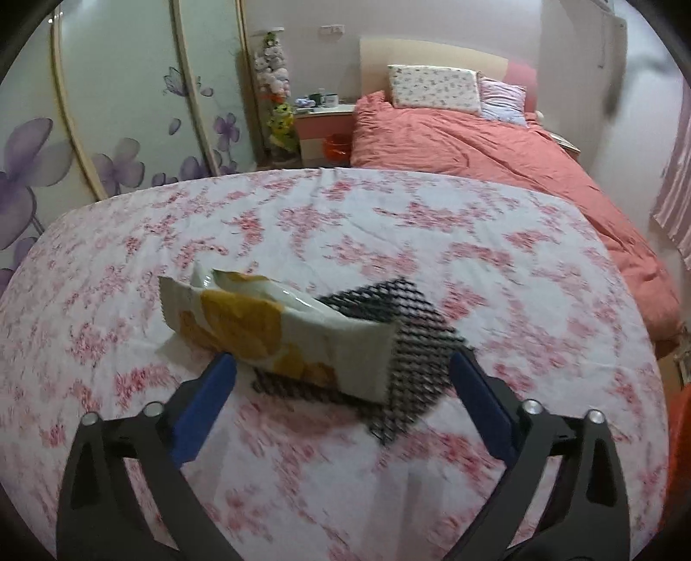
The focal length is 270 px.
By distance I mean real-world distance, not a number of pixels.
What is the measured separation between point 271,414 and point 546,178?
133.1cm

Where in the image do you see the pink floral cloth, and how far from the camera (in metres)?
(389, 233), 0.217 metres

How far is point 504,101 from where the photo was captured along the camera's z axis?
4.558 ft

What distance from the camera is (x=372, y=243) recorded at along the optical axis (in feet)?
0.69

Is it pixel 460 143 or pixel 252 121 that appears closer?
pixel 460 143

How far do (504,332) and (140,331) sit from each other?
26.5cm

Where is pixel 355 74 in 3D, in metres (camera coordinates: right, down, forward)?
(0.085, -1.592, 1.571)

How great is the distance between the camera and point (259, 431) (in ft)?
0.39

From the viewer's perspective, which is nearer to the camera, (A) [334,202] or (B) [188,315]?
(B) [188,315]

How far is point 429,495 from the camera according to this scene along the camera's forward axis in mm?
93

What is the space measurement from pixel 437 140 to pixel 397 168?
1.348 ft

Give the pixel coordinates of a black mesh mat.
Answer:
(415,345)

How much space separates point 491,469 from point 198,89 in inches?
69.50

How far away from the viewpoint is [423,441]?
11.3 centimetres

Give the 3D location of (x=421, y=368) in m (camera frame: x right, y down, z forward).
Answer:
(0.043, 0.048, 0.139)

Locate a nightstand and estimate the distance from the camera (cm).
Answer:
(324, 125), 163.9 cm

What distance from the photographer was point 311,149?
1.78 metres

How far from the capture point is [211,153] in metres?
1.33

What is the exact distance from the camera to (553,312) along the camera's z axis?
156mm

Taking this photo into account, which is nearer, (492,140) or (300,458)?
(300,458)
